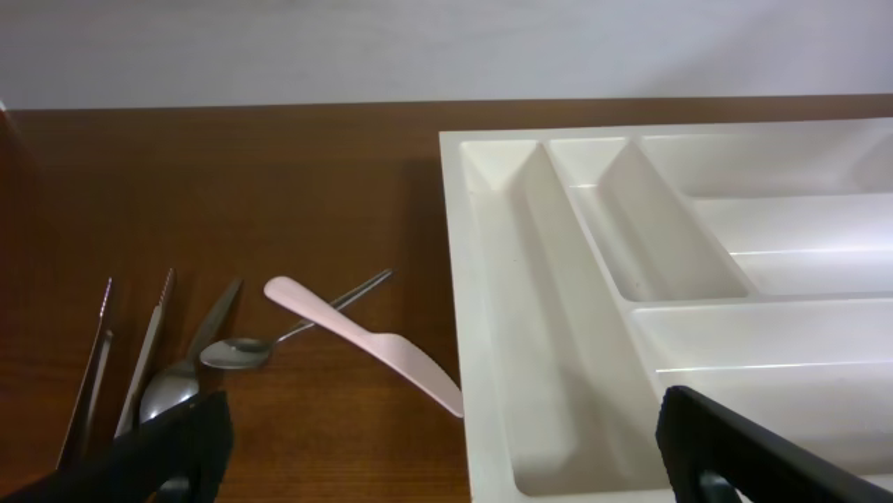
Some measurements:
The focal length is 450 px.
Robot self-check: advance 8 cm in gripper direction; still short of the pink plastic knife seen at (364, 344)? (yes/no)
yes

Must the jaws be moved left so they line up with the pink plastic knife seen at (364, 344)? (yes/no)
yes

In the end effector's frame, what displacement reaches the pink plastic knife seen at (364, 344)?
left: 5.4 cm, down: 11.1 cm, forward: 16.7 cm

